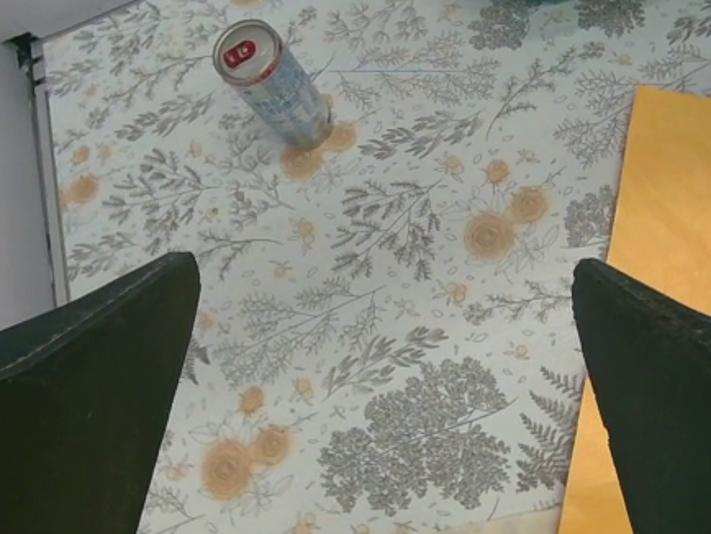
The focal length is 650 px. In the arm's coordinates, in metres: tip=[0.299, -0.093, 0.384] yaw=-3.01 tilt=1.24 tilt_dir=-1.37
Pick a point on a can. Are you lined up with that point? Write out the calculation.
Can: at (254, 61)
Where the gripper would land if it went straight down: (478, 384)
Error right in the image: about -0.142 m
Error up in the image: about 0.215 m
Image right, in the arm's axes = (cos(yaw), sin(yaw)) = (cos(-3.01), sin(-3.01)) = (-0.991, -0.131)
Image up, in the arm's axes = (-sin(yaw), cos(yaw)) = (0.131, -0.991)
Move = error right * image right + error up * image up = -0.142 * (-0.991, -0.131) + 0.215 * (0.131, -0.991) = (0.169, -0.194) m
Goal = tip + move = (0.299, -0.093) + (0.169, -0.194) = (0.468, -0.287) m
Distance to move = sqrt(0.169^2 + (-0.194)^2) = 0.257 m
Lined up (within 0.02 m)? 0.257 >= 0.02, so no
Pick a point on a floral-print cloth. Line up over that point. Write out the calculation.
Floral-print cloth: at (380, 385)
Where the gripper would land if it went straight down: (478, 384)
Error right in the image: about -0.076 m
Error up in the image: about 0.000 m
Image right, in the arm's axes = (cos(yaw), sin(yaw)) = (cos(-3.01), sin(-3.01)) = (-0.991, -0.131)
Image up, in the arm's axes = (-sin(yaw), cos(yaw)) = (0.131, -0.991)
Move = error right * image right + error up * image up = -0.076 * (-0.991, -0.131) + 0.000 * (0.131, -0.991) = (0.075, 0.010) m
Goal = tip + move = (0.299, -0.093) + (0.075, 0.010) = (0.374, -0.083) m
Distance to move = sqrt(0.075^2 + 0.010^2) = 0.076 m
Lined up to begin with (within 0.02 m)? 0.076 >= 0.02, so no
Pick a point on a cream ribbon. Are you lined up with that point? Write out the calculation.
Cream ribbon: at (526, 533)
Where the gripper would land if it went straight down: (478, 384)
Error right in the image: about 0.030 m
Error up in the image: about -0.101 m
Image right, in the arm's axes = (cos(yaw), sin(yaw)) = (cos(-3.01), sin(-3.01)) = (-0.991, -0.131)
Image up, in the arm's axes = (-sin(yaw), cos(yaw)) = (0.131, -0.991)
Move = error right * image right + error up * image up = 0.030 * (-0.991, -0.131) + (-0.101) * (0.131, -0.991) = (-0.043, 0.096) m
Goal = tip + move = (0.299, -0.093) + (-0.043, 0.096) = (0.256, 0.003) m
Distance to move = sqrt((-0.043)^2 + 0.096^2) = 0.105 m
Lined up (within 0.02 m)? 0.105 >= 0.02, so no
